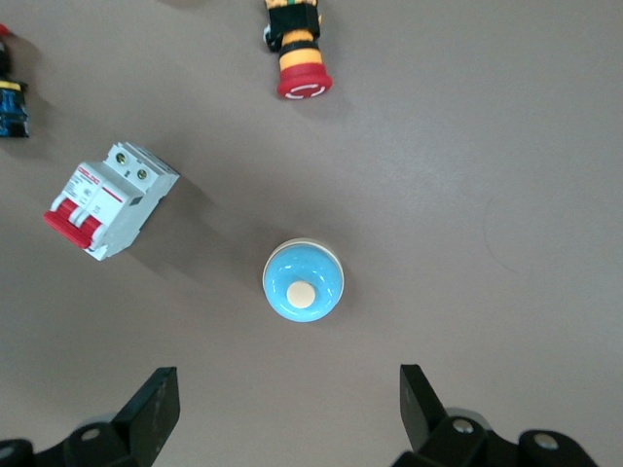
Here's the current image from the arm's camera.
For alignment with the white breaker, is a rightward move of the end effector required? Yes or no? no
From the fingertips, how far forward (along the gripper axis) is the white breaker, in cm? 7.8 cm
